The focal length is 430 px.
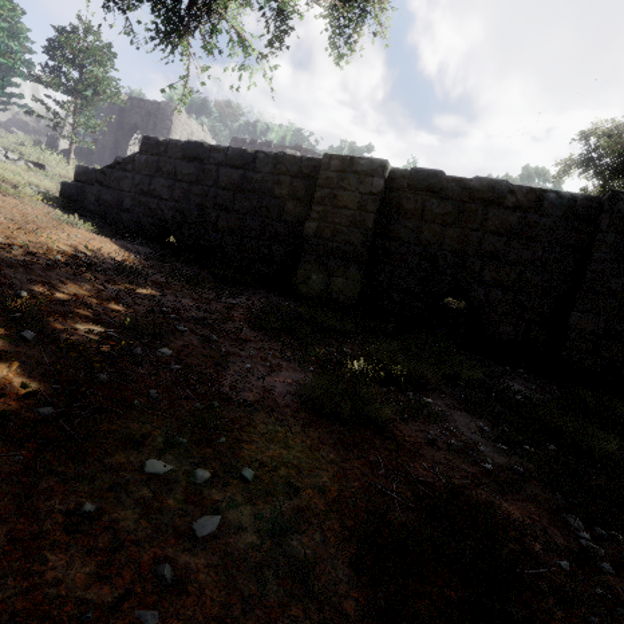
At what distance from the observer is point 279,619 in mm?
1592

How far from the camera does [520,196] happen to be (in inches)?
309

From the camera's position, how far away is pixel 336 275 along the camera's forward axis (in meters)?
8.53

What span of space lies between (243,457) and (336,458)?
70 centimetres

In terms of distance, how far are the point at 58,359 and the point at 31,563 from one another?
1687 mm

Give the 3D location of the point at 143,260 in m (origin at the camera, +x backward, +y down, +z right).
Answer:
(-7.78, -0.93, -3.07)

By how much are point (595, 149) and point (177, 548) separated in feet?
87.1

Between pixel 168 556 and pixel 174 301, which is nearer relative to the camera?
pixel 168 556

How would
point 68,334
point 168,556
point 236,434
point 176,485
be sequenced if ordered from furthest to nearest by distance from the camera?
point 68,334
point 236,434
point 176,485
point 168,556

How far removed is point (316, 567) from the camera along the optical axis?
190cm

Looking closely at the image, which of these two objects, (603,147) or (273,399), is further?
(603,147)

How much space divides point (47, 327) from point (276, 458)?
1.99 metres

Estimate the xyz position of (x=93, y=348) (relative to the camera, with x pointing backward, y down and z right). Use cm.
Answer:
(-333, 29, -173)

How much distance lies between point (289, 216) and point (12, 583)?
8360mm

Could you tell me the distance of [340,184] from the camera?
8.48 m

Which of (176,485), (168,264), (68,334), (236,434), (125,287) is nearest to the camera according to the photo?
(176,485)

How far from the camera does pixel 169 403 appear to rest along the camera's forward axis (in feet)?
9.58

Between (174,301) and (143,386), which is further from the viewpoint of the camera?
(174,301)

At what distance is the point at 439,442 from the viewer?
367 centimetres

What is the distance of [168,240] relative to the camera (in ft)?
34.4

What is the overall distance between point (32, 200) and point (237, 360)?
7533 millimetres

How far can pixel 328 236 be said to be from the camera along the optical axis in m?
8.56

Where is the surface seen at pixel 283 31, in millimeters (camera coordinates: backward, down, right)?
(-7953, -5107, -533)
